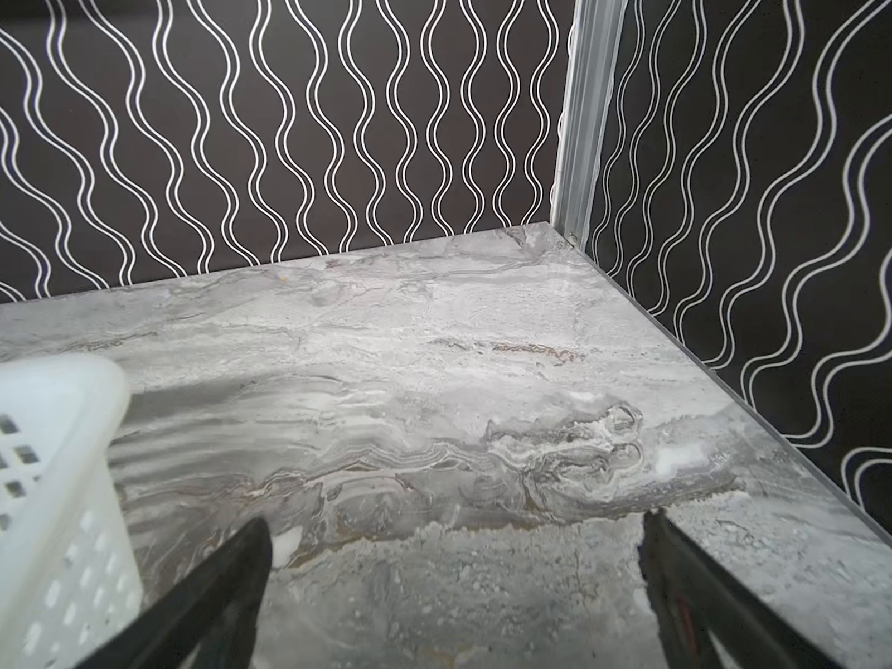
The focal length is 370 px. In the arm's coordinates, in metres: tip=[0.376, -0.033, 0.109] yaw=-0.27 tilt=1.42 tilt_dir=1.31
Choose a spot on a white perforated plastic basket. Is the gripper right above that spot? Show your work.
White perforated plastic basket: at (57, 377)
Going straight down, the gripper lands: below the picture
Error right in the picture ≈ -0.147 m
Error up in the picture ≈ 0.056 m
Picture right, in the arm's axes = (cos(yaw), sin(yaw)) = (cos(-0.27), sin(-0.27)) = (0.964, -0.267)
Picture up, in the arm's axes = (-sin(yaw), cos(yaw)) = (0.267, 0.964)
Move = error right · picture right + error up · picture up = -0.147 · (0.964, -0.267) + 0.056 · (0.267, 0.964) = (-0.127, 0.093) m
Target = tip + move = (0.376, -0.033) + (-0.127, 0.093) = (0.249, 0.060) m
Length of the move = √((-0.127)² + 0.093²) = 0.157 m
Lined up (within 0.02 m)? 0.157 ≥ 0.02, so no
